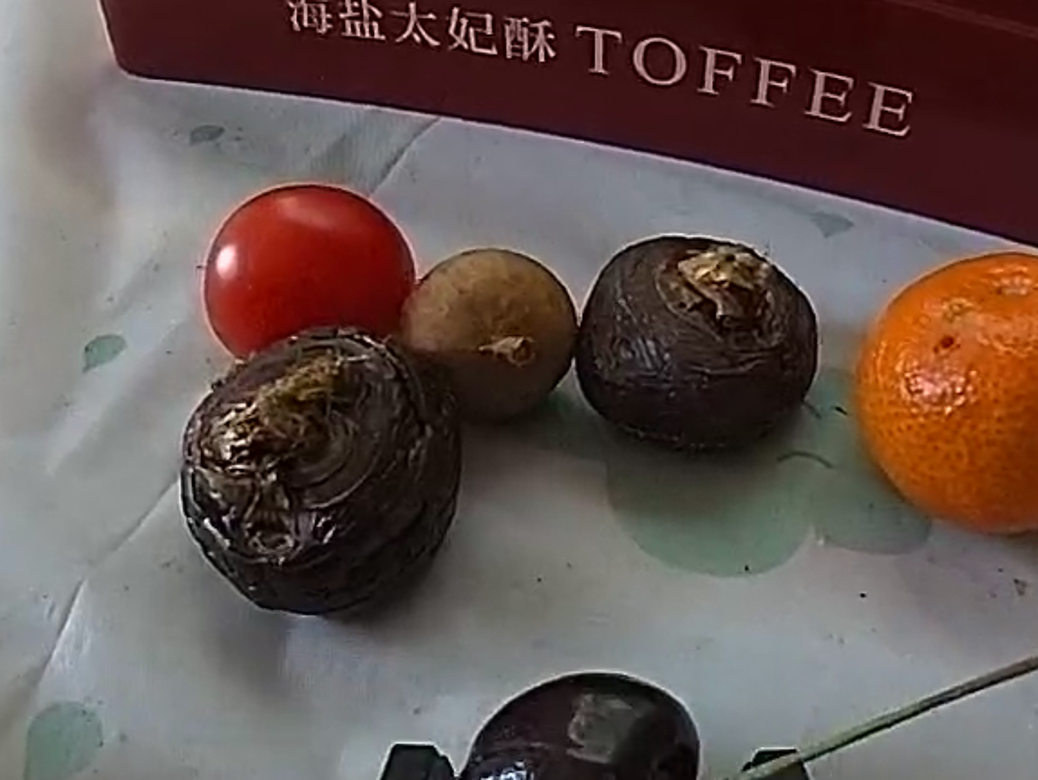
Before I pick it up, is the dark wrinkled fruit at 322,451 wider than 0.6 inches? yes
